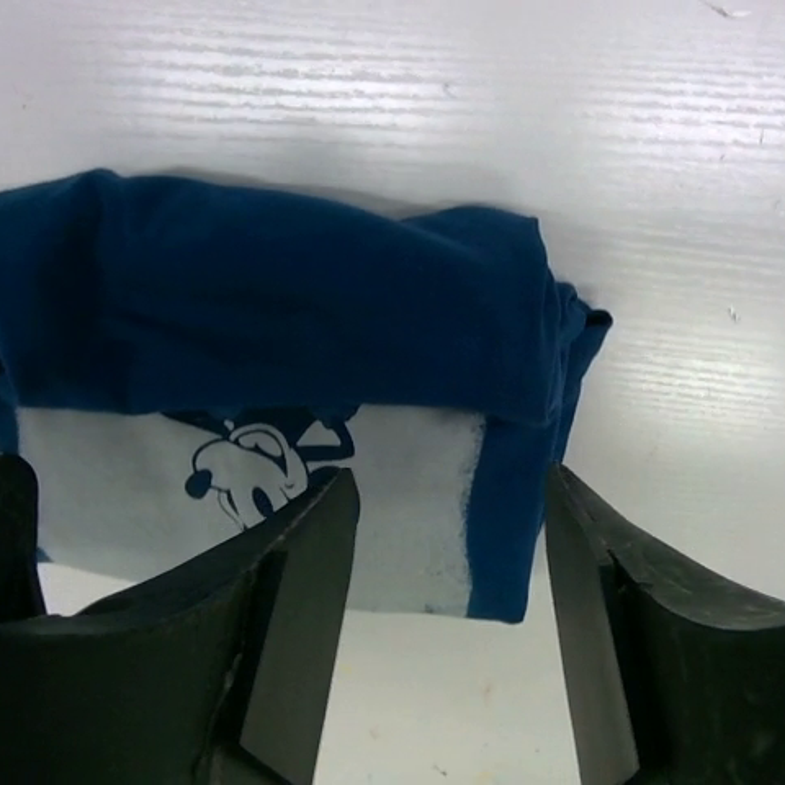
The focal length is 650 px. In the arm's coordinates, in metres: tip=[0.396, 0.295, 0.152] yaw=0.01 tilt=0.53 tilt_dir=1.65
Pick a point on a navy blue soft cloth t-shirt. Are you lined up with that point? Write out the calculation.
Navy blue soft cloth t-shirt: pixel (187, 344)
Where the gripper would land: (464, 389)
Offset right in the image ≈ -0.091 m
Offset up in the image ≈ 0.015 m
Image right, in the arm's axes = (cos(yaw), sin(yaw)) = (cos(0.01), sin(0.01)) = (1.000, 0.010)
Image up, in the arm's axes = (-sin(yaw), cos(yaw)) = (-0.010, 1.000)
Move = offset right * image right + offset up * image up = -0.091 * (1.000, 0.010) + 0.015 * (-0.010, 1.000) = (-0.091, 0.014) m
Goal = tip + move = (0.396, 0.295) + (-0.091, 0.014) = (0.305, 0.309) m
Length of the move = sqrt((-0.091)^2 + 0.014^2) = 0.092 m
Lined up (within 0.02 m)? 0.092 >= 0.02, so no
